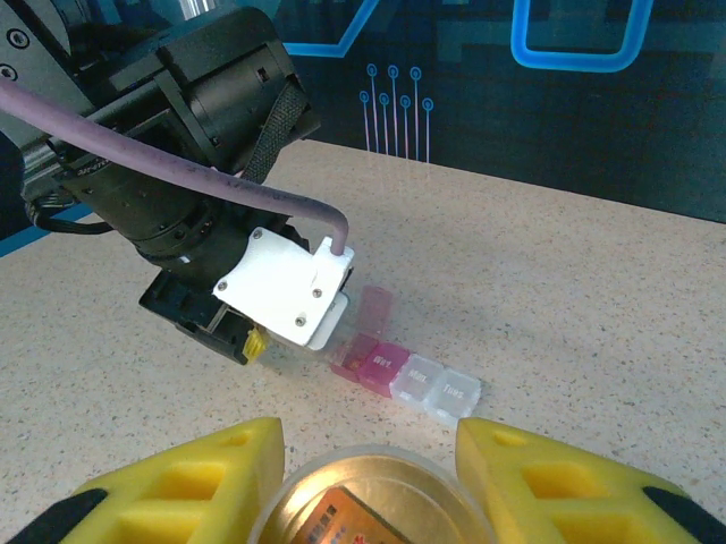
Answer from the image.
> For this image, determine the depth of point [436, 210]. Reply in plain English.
The estimated depth of point [436, 210] from the camera is 552 millimetres.
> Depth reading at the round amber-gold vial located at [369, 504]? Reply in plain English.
The distance from the camera to the round amber-gold vial located at [369, 504] is 73 millimetres.
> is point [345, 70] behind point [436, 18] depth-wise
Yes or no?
yes
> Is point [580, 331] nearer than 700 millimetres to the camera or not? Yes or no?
yes
